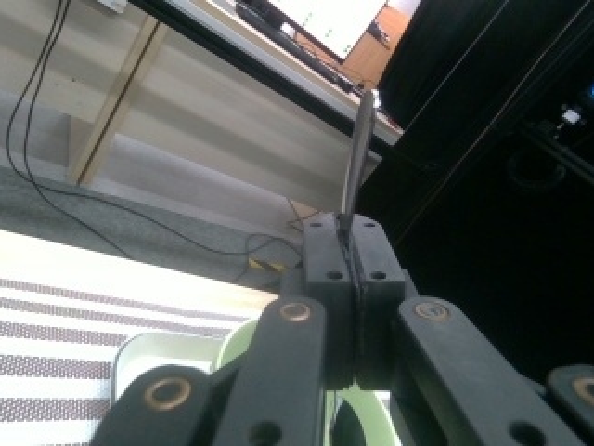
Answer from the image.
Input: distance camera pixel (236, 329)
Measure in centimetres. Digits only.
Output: 21.9
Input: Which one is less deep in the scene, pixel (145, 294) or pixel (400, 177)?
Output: pixel (145, 294)
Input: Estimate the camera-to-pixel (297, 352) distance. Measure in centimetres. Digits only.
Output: 6.1
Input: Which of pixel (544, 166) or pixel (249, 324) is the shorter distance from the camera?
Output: pixel (249, 324)
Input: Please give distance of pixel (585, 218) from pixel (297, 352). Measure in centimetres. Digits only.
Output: 144.8
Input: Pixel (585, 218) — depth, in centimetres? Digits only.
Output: 121.0
